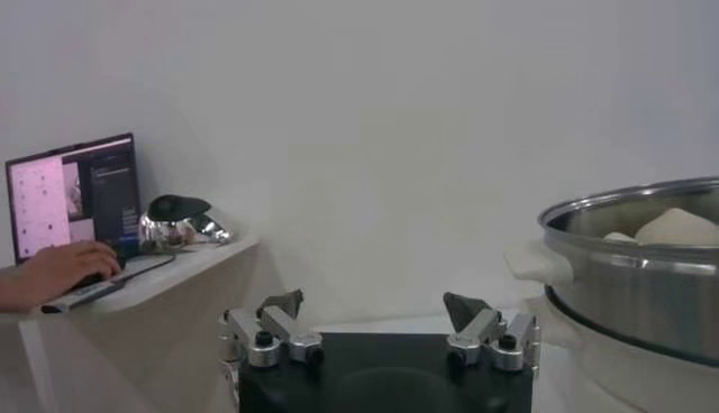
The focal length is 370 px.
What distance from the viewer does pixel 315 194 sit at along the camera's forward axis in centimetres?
74.2

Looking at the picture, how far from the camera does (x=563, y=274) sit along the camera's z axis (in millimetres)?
300

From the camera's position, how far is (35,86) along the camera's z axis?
2.847 ft

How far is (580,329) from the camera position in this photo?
0.974 ft

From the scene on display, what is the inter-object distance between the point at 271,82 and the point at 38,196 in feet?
2.06

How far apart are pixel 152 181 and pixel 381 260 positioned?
0.54 meters

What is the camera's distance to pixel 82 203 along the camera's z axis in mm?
830

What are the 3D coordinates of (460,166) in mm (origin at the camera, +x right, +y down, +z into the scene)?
(181, -76, 676)

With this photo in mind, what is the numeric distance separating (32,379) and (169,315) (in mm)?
501

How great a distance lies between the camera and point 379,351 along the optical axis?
0.519 ft

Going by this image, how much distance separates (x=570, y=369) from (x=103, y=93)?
3.303 feet

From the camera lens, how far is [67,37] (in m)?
0.83

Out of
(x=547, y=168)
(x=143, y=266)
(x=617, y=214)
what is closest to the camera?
(x=617, y=214)

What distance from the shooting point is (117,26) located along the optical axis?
802 mm

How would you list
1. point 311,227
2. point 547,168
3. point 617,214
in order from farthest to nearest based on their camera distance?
point 311,227 > point 547,168 > point 617,214

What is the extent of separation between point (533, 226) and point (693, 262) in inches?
18.14

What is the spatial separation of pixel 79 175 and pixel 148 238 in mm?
281

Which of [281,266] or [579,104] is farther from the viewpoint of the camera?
[281,266]

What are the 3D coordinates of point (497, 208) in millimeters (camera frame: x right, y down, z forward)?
(247, 0, 670)

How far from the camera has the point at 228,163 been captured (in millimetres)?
776

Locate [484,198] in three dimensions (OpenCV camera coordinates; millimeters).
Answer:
(225, -18, 672)

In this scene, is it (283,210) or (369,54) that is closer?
(369,54)

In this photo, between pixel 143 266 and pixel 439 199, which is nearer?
pixel 143 266
